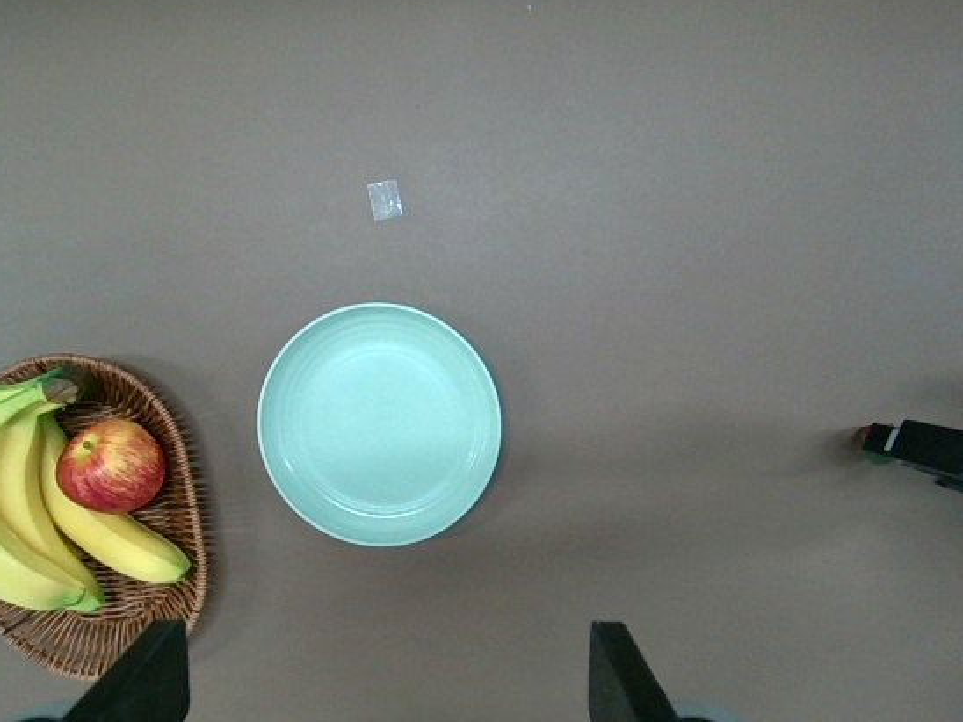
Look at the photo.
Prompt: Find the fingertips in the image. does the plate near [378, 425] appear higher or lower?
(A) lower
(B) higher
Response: B

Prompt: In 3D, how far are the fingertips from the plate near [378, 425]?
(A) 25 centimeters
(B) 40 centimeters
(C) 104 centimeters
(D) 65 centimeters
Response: B

